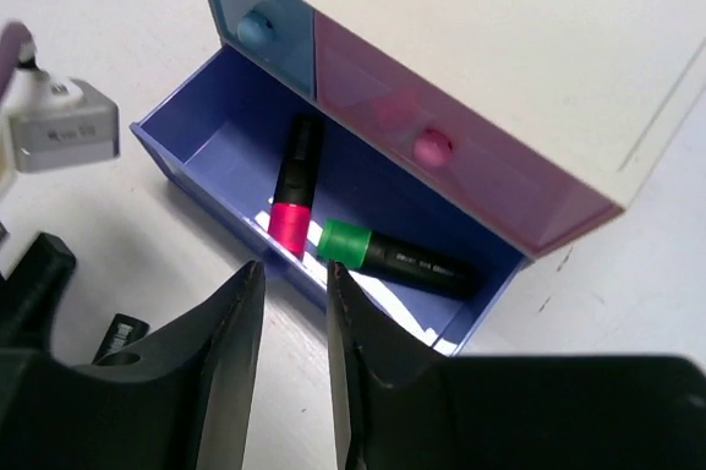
Input: Do we move right or left to line up with the light blue drawer at (267, 22)?
Output: left
Input: Should you shift left or right to be lined up with the pink drawer at (487, 173)?
Output: right
Input: How much does the wrist need to advance for the fingertips to be even with the pink drawer at (487, 173)?
Output: 0.074 m
Input: find the forward offset of the light blue drawer at (267, 22) from the fingertips along the approach axis
Output: 0.154 m
